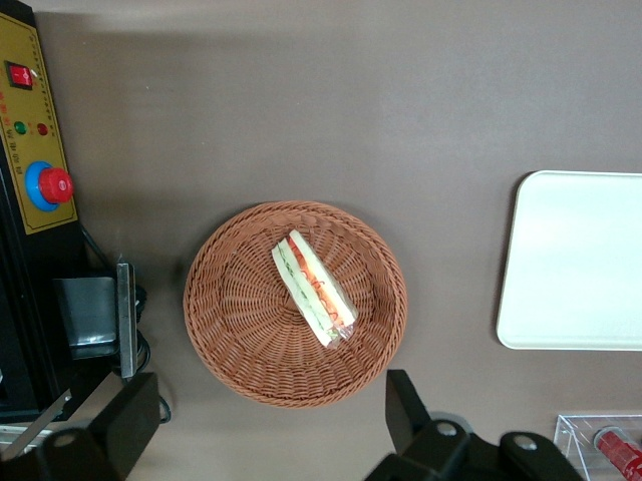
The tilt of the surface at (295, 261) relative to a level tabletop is 48 deg.
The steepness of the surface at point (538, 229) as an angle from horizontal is 0 deg.
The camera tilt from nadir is 13 deg.
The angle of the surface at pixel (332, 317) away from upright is 45 deg.
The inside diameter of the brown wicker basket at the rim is 27.3 cm.
